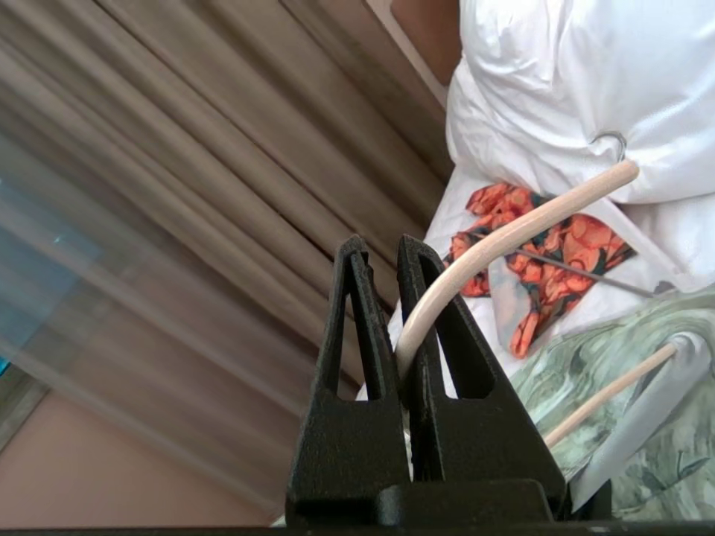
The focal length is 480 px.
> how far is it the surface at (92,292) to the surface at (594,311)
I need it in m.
about 1.28 m
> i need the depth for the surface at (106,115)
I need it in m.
about 1.34 m
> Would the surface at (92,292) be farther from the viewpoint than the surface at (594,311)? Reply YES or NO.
YES
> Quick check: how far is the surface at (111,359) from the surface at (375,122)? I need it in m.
about 1.26 m
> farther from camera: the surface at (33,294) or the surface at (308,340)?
the surface at (308,340)
